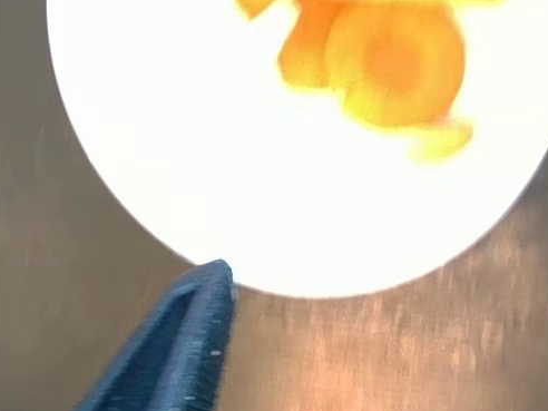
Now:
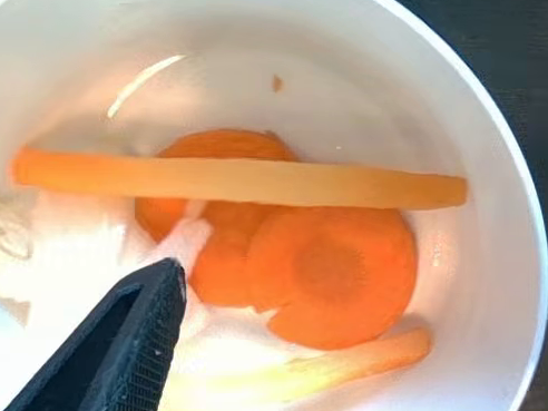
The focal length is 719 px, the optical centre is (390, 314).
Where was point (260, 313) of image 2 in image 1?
[330, 103]
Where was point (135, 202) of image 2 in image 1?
out of view
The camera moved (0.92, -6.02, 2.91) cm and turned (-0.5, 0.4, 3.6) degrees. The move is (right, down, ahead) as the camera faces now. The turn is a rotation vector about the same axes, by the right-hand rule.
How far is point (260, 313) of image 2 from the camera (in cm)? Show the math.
In image 1: (330, 103)
Lens distortion: small
Without the rotation = (330, 103) rotated by (0.5, -0.4, -3.6) degrees = (311, 100)
Shift in y = 100 - 313 = -213 px
Pixels from centre = 100 - 314 = -214 px
Depth = (focal length · move down - pixels from centre · move ahead) / shift = (719 · (-6.02) - (-214) · 2.91) / (-213) = (-4328.38 - (-622.74)) / (-213) = -3705.64 / (-213) = 17.4 cm
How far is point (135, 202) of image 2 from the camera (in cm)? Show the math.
In image 1: out of view, so can't triangulate
Estimated depth ≈ 16.0 cm
